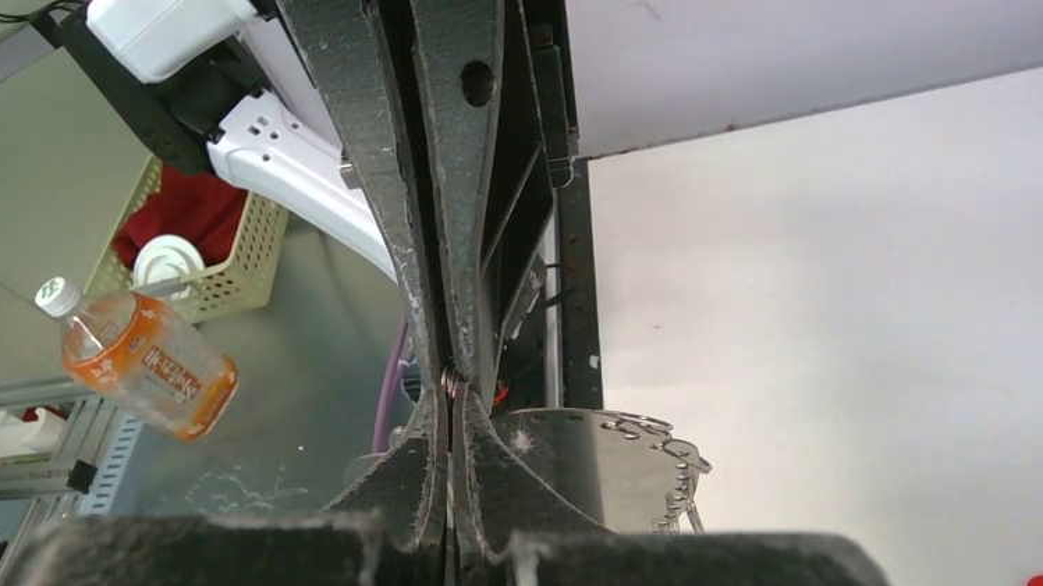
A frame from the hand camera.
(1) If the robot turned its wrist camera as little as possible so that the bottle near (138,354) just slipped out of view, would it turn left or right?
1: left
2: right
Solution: 2
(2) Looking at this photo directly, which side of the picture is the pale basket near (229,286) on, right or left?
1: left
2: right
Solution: 1
